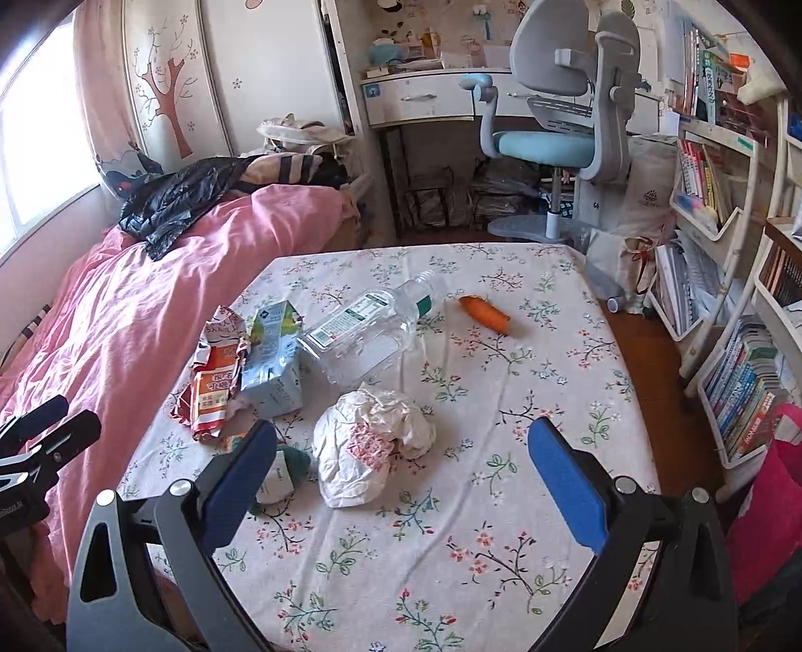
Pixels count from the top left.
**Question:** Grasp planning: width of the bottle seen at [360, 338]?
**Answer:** 7.1 centimeters

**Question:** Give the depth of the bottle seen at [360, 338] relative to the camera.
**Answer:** 25.6 centimeters

